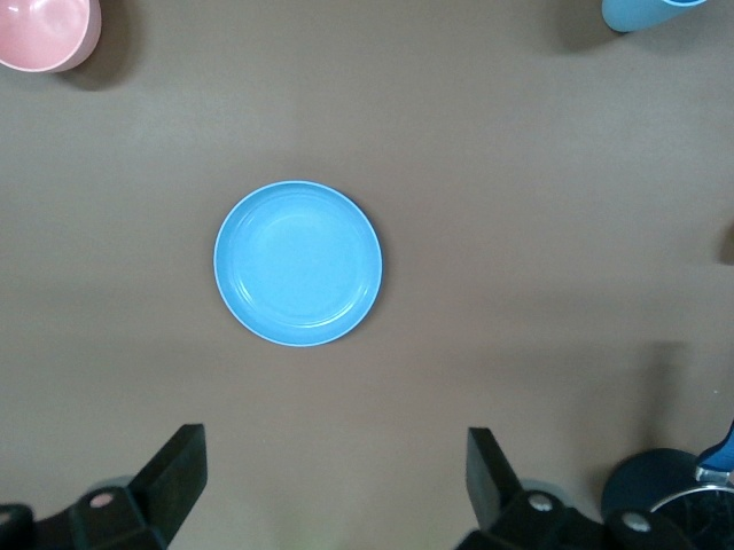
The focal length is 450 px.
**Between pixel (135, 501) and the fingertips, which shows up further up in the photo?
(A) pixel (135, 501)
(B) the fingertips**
(B) the fingertips

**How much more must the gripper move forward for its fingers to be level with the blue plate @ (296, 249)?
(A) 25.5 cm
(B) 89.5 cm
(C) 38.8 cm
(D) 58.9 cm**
(C) 38.8 cm

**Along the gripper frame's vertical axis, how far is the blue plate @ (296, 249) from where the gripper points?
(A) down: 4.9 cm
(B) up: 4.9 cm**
(B) up: 4.9 cm

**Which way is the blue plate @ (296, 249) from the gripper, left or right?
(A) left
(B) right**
(A) left

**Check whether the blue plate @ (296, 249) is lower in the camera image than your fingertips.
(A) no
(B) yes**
(A) no

